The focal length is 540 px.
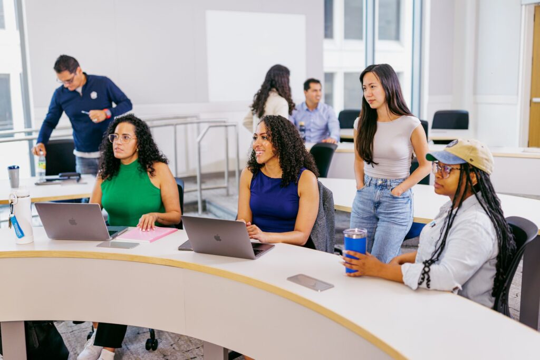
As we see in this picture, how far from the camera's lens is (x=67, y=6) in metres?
6.00

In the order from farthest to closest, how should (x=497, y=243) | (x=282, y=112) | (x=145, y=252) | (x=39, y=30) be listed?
(x=39, y=30), (x=282, y=112), (x=145, y=252), (x=497, y=243)

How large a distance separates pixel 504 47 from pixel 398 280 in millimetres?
7218

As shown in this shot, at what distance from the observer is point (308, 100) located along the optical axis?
16.9ft

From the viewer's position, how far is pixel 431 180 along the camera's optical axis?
4.94 m

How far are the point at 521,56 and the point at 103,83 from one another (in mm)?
5936

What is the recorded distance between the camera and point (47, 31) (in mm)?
5906

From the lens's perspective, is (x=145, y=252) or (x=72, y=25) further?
(x=72, y=25)

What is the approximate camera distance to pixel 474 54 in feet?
27.8

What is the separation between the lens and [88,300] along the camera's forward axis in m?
2.25

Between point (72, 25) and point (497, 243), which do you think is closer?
point (497, 243)

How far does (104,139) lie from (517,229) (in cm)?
208

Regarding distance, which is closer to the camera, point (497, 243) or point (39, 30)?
point (497, 243)

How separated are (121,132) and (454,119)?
4.86 metres

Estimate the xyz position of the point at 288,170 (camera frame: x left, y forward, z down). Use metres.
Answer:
(-0.09, 2.50, -0.04)

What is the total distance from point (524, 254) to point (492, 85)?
633cm

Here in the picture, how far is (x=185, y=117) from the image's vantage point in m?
6.76

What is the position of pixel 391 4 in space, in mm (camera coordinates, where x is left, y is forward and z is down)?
(-1948, 8648, -2814)

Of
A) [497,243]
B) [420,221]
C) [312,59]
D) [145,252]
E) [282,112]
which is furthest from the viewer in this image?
[312,59]

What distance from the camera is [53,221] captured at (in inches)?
90.0

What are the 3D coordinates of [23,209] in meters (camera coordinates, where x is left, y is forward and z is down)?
(1.03, 2.26, 0.12)

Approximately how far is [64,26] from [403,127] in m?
4.71

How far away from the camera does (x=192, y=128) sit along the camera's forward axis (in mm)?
6910
